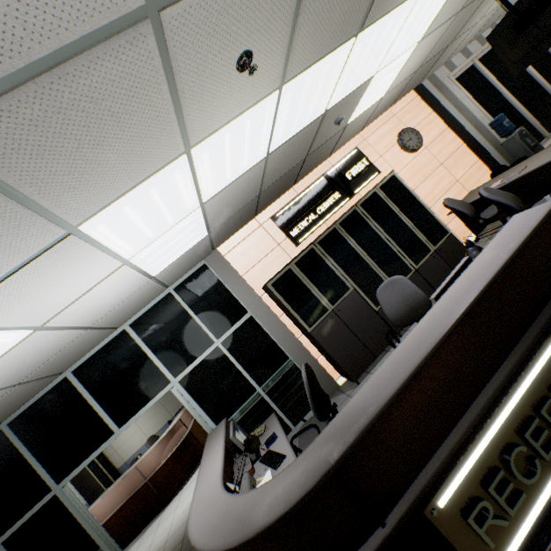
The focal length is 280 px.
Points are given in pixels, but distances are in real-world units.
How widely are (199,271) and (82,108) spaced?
3.79m

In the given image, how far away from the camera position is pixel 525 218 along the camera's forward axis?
2.05 meters

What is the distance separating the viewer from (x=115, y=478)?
29.2ft

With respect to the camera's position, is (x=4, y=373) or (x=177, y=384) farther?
(x=177, y=384)

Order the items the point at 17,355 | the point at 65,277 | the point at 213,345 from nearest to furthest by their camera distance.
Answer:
the point at 65,277 < the point at 17,355 < the point at 213,345

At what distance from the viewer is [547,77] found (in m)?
7.40

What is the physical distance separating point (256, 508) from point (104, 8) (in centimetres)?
246

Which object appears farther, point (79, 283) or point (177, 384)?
point (177, 384)

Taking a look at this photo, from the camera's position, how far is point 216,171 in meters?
2.75

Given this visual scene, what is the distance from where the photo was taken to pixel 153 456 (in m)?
6.74

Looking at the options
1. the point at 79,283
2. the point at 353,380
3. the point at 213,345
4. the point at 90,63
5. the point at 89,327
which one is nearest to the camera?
the point at 90,63

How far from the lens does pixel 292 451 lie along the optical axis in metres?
2.71

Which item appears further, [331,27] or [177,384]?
[177,384]

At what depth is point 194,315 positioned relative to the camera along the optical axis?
484 cm

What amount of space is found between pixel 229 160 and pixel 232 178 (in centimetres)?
39

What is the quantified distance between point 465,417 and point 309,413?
3616 mm

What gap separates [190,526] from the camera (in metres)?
2.00

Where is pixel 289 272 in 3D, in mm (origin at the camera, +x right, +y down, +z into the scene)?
(239, -53, 4661)

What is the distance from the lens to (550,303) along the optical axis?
1.84m

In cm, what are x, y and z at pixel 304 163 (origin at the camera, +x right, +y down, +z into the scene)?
(48, -190, 476)

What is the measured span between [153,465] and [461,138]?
10426 millimetres

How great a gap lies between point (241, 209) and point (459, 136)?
218 inches

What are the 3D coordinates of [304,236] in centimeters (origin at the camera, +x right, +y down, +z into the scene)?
(56, -74, 532)
